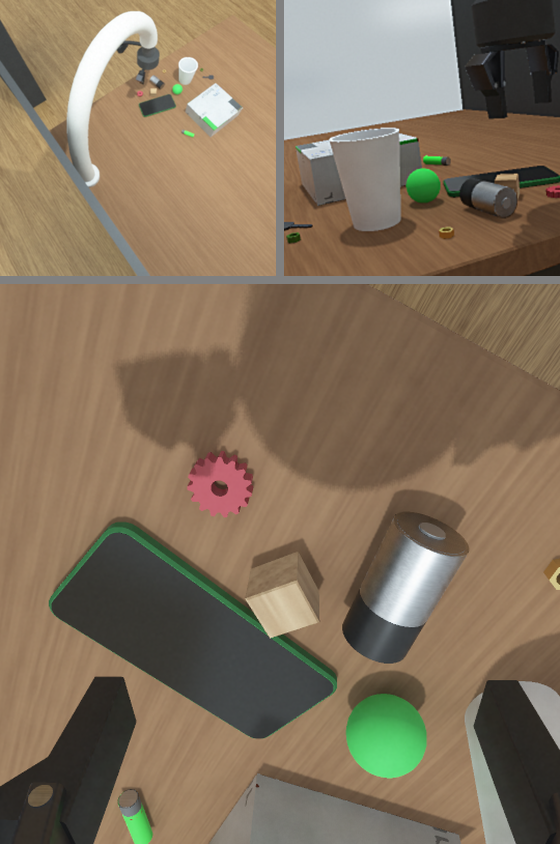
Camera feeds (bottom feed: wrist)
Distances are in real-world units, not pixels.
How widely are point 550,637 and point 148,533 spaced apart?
206 millimetres

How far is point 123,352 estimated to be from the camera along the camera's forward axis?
0.601ft

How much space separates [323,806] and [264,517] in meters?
0.214

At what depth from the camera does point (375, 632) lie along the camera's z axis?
210 millimetres

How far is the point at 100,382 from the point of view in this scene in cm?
18.9

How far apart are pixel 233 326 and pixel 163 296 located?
0.026 metres

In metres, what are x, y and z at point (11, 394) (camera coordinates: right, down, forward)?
(-0.108, -0.068, 0.194)

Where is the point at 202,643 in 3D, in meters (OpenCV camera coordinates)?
(-0.041, 0.041, 0.251)

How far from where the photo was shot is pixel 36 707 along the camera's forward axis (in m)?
0.299

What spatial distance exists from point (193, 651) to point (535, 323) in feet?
3.016

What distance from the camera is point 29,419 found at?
0.654 feet

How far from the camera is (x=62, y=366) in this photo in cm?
18.7

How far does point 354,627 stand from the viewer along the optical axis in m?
0.218

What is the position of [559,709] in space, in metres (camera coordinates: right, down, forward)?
(0.143, 0.075, 0.247)

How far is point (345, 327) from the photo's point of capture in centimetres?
17.4

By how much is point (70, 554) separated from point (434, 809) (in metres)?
0.290

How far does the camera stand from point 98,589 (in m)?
0.235
